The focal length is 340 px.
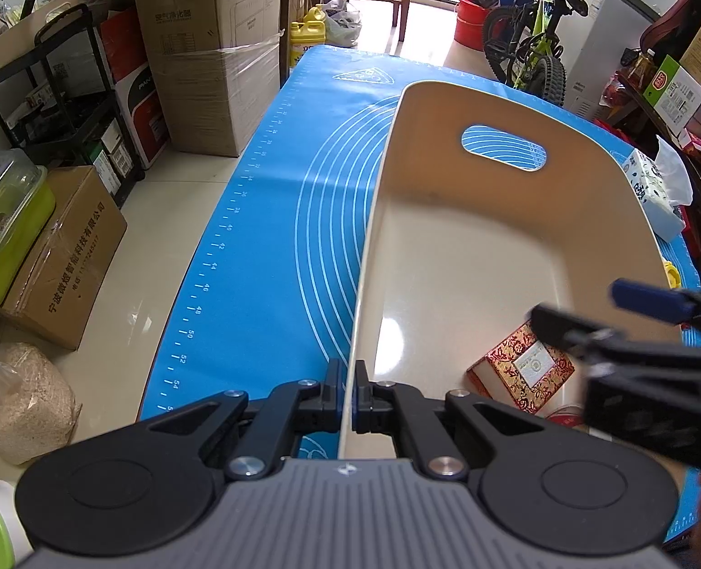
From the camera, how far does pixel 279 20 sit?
848 millimetres

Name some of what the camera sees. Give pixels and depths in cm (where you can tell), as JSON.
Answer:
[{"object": "beige plastic bin", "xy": [484, 244], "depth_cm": 29.3}, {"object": "blue mat", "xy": [275, 226], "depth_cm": 28.3}, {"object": "bicycle", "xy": [534, 49], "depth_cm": 71.1}, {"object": "black shelf rack", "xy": [75, 104]}, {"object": "green container", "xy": [11, 226]}]

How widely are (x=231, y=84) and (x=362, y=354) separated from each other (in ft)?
2.739

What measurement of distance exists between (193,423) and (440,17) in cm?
288.1

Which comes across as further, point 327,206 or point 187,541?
point 327,206

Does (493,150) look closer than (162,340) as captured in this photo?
No

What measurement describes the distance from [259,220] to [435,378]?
193 millimetres

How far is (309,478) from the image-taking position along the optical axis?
5.3 cm

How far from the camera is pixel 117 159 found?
2.470ft

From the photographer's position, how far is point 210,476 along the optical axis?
0.050 meters

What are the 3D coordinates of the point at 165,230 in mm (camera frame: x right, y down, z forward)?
(-493, -145, 802)

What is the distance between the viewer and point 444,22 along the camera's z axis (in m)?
1.863

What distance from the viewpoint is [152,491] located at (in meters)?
0.043

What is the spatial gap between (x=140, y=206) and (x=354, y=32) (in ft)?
4.237

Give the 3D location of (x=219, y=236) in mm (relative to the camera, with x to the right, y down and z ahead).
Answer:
(-112, -41, 274)

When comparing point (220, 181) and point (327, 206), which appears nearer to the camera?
point (327, 206)

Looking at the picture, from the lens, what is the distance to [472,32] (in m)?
1.565

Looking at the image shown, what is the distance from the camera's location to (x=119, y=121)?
698mm
